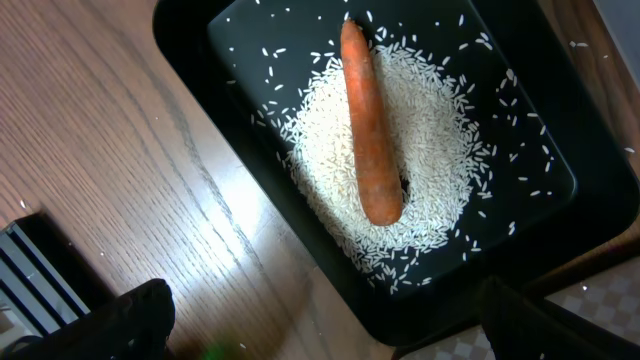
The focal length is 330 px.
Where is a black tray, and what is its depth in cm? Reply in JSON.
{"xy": [581, 216], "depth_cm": 21.8}
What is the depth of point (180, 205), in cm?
25.6
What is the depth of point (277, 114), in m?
0.232
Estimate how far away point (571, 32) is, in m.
0.208
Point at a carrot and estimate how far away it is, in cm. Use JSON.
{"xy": [376, 170], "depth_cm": 21.0}
